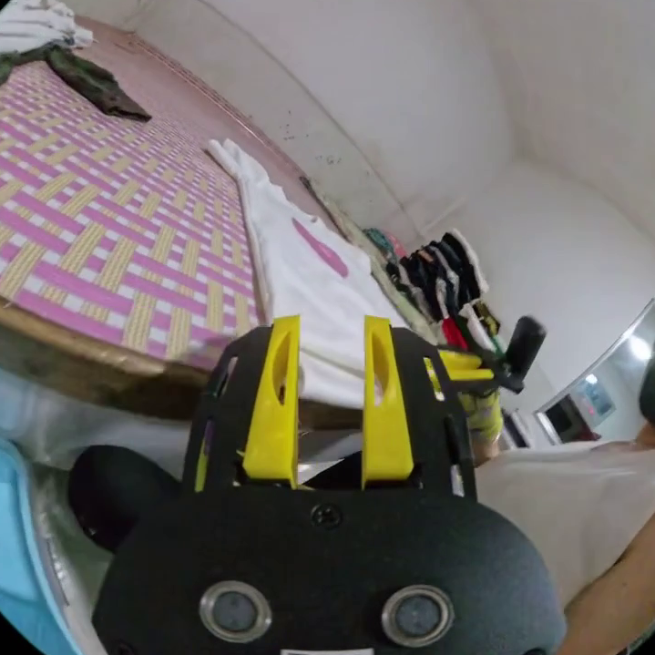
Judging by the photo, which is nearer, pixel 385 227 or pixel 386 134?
pixel 386 134

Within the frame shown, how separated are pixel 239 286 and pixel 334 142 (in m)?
1.94

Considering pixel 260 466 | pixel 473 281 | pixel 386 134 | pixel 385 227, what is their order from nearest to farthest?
pixel 260 466 → pixel 473 281 → pixel 386 134 → pixel 385 227

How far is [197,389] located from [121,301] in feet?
0.23

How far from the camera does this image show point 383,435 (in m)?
0.07

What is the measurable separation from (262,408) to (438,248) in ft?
4.42

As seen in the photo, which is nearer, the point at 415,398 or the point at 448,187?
the point at 415,398

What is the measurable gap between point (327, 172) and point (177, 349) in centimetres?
207.0

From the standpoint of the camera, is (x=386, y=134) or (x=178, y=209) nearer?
(x=178, y=209)

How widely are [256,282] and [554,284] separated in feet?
7.61

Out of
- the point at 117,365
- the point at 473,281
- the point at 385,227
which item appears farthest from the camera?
the point at 385,227

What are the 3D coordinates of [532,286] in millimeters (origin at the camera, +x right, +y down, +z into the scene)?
(1671, -321, 1676)

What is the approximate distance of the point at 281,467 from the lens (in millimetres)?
63

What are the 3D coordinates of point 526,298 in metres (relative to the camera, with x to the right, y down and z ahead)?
(1.600, -0.222, 1.691)

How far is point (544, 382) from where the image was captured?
1.50 metres

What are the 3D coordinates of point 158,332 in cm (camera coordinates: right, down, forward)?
(-10.1, 0.4, 13.6)

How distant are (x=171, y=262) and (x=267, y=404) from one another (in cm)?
16.3

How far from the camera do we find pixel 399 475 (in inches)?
2.41

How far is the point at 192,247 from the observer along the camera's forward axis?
0.704ft

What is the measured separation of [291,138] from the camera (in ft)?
5.04

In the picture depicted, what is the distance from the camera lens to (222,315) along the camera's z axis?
19.4 centimetres

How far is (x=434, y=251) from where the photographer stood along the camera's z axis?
3.940 ft

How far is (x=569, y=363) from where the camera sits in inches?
54.72
